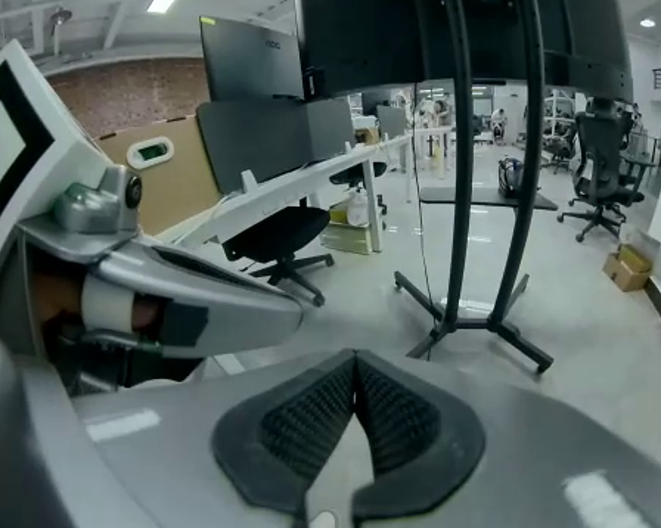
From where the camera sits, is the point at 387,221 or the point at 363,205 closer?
the point at 363,205

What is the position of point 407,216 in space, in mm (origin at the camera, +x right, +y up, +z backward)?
(762, 471, -2065)

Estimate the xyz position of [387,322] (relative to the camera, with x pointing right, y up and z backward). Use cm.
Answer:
(27.4, -29.0, -105.6)

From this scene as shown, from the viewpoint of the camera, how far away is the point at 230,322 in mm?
97

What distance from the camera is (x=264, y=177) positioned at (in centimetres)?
63.0

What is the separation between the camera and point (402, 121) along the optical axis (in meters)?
1.651

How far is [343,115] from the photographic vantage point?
0.916 m

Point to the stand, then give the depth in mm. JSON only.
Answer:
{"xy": [461, 179], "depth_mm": 531}

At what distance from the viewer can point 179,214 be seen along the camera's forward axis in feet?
1.493

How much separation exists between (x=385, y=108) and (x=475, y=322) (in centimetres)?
146.8

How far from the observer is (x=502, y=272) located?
45.35 inches

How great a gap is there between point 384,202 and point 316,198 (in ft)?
3.746

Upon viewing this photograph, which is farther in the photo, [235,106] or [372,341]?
[372,341]

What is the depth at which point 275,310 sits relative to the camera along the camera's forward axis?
11.7 centimetres

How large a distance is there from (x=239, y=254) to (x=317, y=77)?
33.31 inches

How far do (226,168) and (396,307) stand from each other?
3.221 feet

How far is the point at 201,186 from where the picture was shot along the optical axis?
484mm
